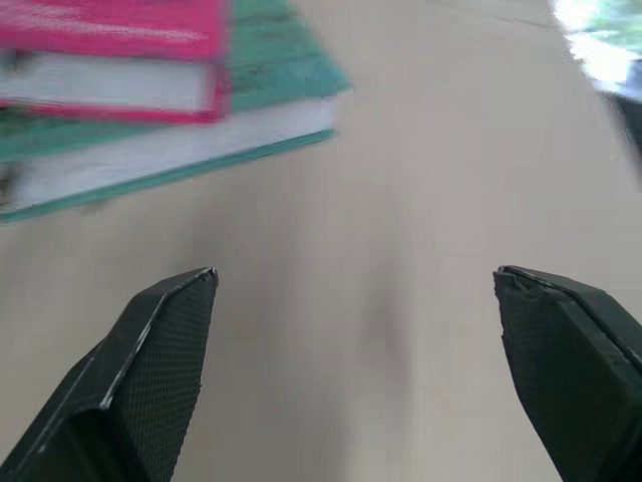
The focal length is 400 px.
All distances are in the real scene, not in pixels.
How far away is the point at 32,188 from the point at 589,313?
205 millimetres

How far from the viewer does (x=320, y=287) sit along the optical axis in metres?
0.17

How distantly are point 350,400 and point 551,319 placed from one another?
0.09m

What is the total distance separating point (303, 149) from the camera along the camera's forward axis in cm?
21.2

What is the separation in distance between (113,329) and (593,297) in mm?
86

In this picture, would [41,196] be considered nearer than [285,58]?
Yes

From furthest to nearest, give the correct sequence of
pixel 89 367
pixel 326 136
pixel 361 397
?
pixel 326 136 > pixel 361 397 > pixel 89 367

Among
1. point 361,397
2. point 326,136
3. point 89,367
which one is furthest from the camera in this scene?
point 326,136

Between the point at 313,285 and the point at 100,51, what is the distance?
12.7 centimetres

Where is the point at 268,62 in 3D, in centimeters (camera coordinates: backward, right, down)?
(-23.3, -2.8, -10.5)

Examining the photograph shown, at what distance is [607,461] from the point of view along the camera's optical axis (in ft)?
0.20

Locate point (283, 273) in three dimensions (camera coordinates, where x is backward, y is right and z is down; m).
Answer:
(-0.169, -0.014, 0.014)

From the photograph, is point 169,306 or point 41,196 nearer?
point 169,306

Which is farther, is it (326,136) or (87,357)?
(326,136)

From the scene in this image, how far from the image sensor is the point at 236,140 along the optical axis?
8.12 inches

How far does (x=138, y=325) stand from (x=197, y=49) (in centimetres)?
13.3

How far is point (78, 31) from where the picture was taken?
0.15 meters

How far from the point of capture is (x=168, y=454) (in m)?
0.07

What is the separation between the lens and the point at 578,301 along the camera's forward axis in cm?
7.2

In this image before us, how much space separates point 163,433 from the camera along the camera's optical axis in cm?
6.7

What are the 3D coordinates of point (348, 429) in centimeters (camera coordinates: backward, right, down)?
(-14.0, 1.2, 6.7)

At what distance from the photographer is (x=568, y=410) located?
0.226 feet

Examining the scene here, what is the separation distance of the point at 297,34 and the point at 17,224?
0.19 m
